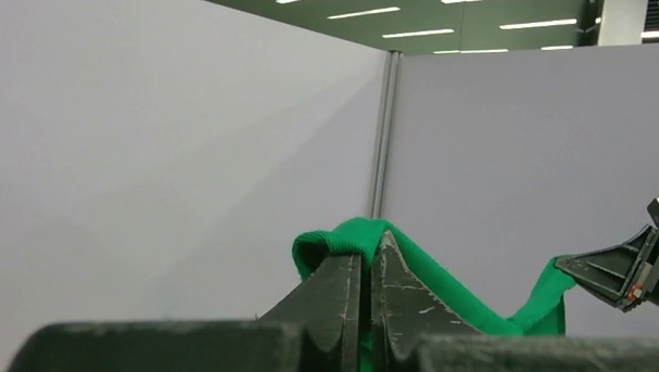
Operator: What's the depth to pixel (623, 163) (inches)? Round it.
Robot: 34 in
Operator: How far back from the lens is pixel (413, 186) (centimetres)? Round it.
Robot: 122 cm
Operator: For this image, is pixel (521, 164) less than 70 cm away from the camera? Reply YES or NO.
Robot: NO
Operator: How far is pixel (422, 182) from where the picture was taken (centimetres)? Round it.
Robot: 120 cm
